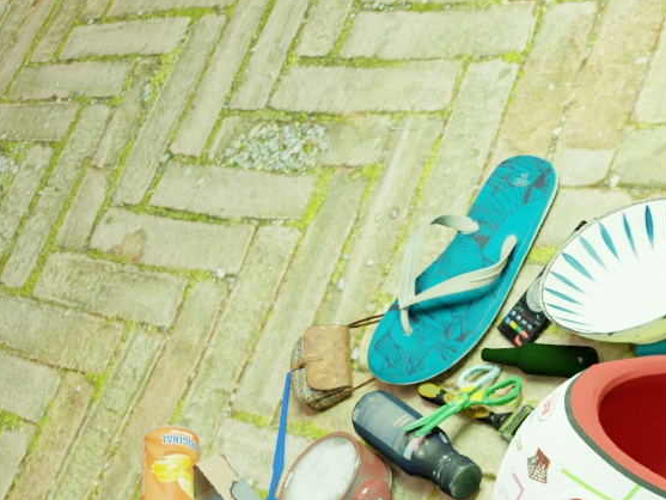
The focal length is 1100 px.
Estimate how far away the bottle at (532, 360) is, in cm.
105.9
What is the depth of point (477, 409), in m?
1.07
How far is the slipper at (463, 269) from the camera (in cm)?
113.5
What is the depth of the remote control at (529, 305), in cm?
109.4
